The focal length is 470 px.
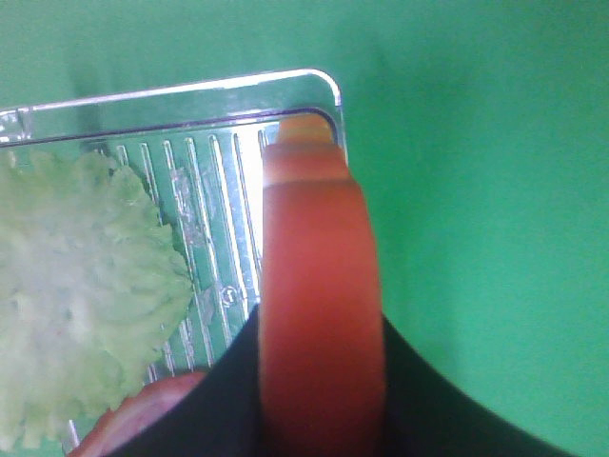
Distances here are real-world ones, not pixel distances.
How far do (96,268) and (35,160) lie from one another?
5.1cm

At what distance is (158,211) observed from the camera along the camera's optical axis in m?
0.22

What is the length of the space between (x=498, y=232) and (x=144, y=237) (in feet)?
0.52

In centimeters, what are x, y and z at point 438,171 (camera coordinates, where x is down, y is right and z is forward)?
(-1.7, 5.7, 20.3)

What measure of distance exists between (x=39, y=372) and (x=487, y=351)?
0.630 feet

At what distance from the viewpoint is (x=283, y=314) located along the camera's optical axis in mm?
71

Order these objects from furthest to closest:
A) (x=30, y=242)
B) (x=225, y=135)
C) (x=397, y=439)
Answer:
1. (x=225, y=135)
2. (x=30, y=242)
3. (x=397, y=439)

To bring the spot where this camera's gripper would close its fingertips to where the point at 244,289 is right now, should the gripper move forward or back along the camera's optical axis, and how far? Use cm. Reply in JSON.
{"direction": "forward", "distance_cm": 10.5}

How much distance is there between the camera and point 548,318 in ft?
0.70

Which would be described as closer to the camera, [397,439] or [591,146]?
[397,439]

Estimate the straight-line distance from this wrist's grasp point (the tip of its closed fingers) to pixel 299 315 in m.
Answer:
0.05

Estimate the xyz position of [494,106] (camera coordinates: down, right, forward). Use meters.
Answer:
(-0.042, 0.076, 0.192)

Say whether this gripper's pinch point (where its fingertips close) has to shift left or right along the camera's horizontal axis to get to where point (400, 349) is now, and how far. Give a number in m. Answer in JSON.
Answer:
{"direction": "right", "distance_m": 0.018}

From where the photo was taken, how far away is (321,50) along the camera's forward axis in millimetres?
195

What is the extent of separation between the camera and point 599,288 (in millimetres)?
206

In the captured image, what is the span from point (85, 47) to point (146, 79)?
0.03 meters

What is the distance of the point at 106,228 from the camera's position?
21.3 centimetres

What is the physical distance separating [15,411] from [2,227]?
0.07 meters

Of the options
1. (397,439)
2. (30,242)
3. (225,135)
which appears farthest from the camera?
(225,135)

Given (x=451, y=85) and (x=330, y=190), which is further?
(x=451, y=85)

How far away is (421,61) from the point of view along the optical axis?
0.19 metres

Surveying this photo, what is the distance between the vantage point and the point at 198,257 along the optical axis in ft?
0.74

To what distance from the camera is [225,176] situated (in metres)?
0.21

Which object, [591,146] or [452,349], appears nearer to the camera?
[591,146]

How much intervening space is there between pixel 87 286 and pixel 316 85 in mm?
130

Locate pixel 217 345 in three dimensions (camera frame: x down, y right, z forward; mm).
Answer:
(66, -43, 237)

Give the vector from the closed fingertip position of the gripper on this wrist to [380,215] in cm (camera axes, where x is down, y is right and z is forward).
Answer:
(-3.0, 3.4, 9.3)
